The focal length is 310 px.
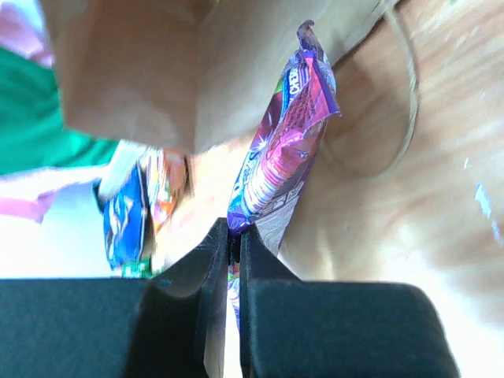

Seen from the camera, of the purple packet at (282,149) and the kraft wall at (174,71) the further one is the kraft wall.
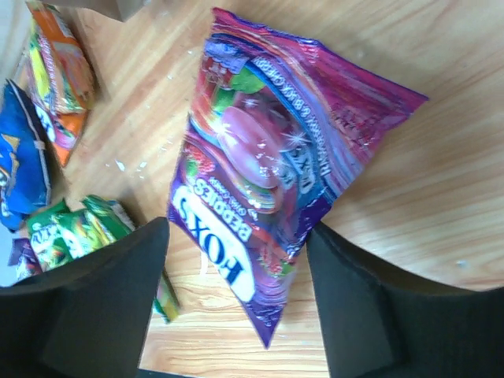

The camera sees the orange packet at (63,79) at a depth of 29 centimeters.
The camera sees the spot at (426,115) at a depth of 13 centimeters.
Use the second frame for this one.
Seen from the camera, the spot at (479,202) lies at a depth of 13 centimeters.
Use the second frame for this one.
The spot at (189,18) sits 21 centimeters from the camera.
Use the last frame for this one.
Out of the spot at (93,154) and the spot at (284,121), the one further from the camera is the spot at (93,154).
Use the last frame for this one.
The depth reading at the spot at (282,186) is 14 centimeters.
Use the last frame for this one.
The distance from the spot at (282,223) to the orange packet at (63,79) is 27 centimeters.
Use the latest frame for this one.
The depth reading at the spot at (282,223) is 15 centimeters.
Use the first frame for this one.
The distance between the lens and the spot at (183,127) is 32 centimeters.
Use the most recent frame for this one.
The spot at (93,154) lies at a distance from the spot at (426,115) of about 33 centimeters.
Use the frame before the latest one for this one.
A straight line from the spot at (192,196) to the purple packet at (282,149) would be 32 centimeters long.
